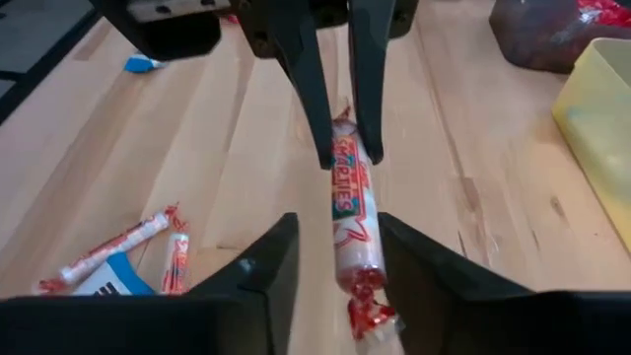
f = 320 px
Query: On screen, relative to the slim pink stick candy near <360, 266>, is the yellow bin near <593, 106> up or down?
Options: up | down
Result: up
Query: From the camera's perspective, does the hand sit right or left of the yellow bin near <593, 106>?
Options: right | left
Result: left
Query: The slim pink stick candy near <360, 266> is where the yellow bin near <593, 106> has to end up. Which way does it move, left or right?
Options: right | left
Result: left
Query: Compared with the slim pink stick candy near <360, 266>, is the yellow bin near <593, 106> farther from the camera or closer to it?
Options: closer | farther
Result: farther
